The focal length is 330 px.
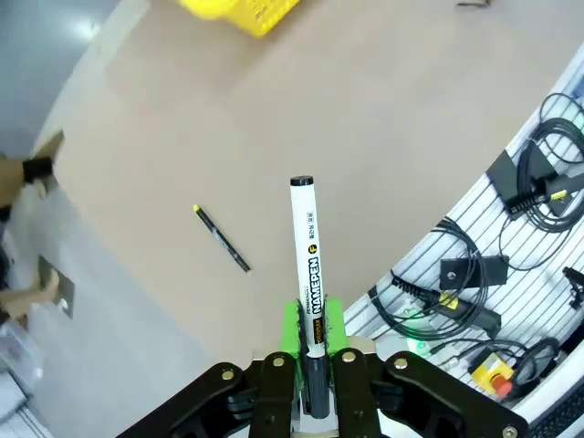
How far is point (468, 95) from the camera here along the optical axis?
1.332ft

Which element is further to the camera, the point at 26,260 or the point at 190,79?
the point at 26,260

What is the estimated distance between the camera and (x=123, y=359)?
1711mm

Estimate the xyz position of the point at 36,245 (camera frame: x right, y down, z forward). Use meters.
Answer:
(-1.669, 0.157, 1.716)

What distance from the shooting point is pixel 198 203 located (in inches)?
19.98

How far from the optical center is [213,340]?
54.9cm

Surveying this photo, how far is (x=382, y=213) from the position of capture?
46.0cm

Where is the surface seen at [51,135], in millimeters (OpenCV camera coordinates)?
(-1442, -522, 1575)

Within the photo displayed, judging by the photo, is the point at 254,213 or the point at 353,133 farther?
the point at 254,213

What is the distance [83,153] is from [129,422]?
7.076 ft

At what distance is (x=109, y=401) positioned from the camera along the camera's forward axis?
5.995ft

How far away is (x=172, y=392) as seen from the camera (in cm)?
168.5

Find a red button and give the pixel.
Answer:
(503, 389)

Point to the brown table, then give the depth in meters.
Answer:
[365,119], 0.441 meters

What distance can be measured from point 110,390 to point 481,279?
225.5cm

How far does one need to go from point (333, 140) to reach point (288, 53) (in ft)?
0.479

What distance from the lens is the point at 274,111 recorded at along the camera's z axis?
18.15 inches

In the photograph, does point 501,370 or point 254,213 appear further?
point 501,370

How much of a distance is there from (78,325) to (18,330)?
0.744 metres
